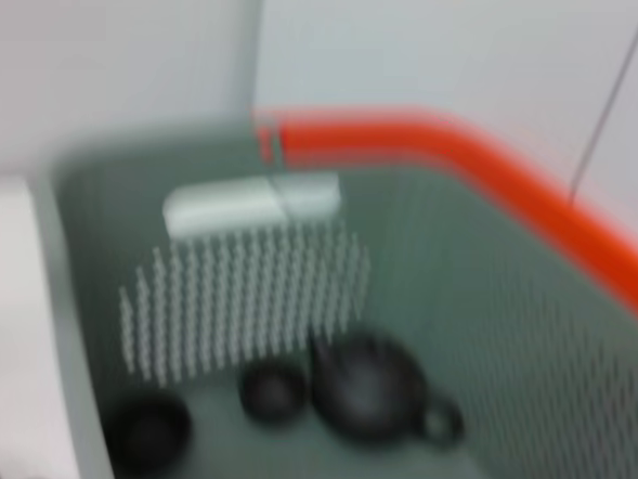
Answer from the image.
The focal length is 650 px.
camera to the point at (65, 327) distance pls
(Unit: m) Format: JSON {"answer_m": 0.265}
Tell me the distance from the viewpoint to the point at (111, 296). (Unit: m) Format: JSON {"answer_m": 0.369}
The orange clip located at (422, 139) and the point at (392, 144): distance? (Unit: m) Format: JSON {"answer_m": 0.018}
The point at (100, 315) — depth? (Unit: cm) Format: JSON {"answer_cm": 36.9}
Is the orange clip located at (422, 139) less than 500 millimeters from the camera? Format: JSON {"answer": true}
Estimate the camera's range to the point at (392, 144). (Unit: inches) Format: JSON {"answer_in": 15.4}
